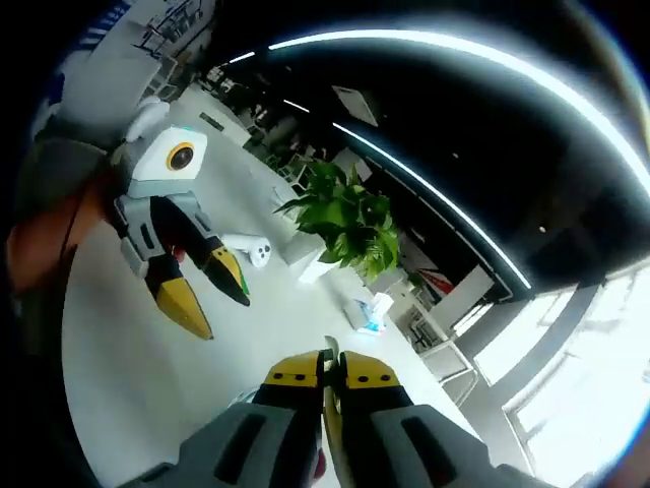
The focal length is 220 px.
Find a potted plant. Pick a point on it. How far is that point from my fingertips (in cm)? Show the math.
Where the fingertips would meet: at (353, 338), depth ≈ 12.8 cm
Potted plant: at (350, 219), depth ≈ 43.8 cm
Ahead = object depth - fingertip depth = 43.8 - 12.8 = 31.0 cm
Right of the fingertips ≈ 1.9 cm
Down from the fingertips ≈ -12.0 cm
Total distance = √(ahead² + right² + down²) = √(31.0² + 1.9² + (-12.0)²) = 33.3 cm
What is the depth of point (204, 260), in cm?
17.3
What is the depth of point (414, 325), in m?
3.672
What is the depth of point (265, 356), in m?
0.287
